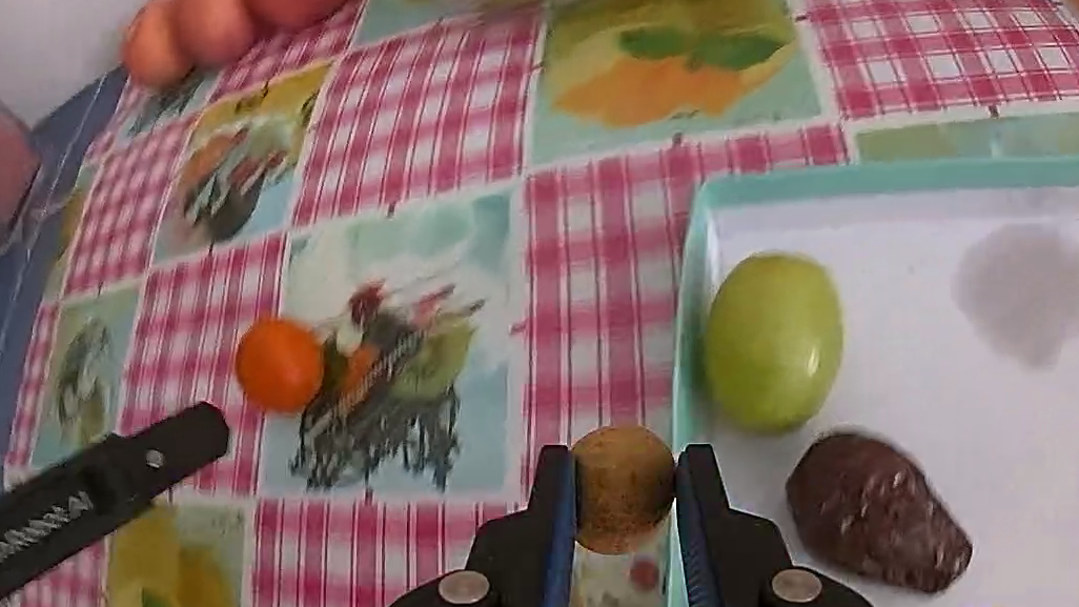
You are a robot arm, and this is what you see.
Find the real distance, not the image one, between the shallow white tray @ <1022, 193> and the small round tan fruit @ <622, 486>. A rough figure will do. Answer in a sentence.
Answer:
The Euclidean distance from the shallow white tray @ <1022, 193> to the small round tan fruit @ <622, 486> measures 162 mm.
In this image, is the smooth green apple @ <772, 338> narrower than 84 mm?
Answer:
Yes.
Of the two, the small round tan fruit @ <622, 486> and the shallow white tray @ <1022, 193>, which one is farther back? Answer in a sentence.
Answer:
As for the small round tan fruit @ <622, 486> and the shallow white tray @ <1022, 193>, the farther away is the shallow white tray.
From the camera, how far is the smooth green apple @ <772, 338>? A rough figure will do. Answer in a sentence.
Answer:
The distance from the camera to the smooth green apple @ <772, 338> is 163 mm.
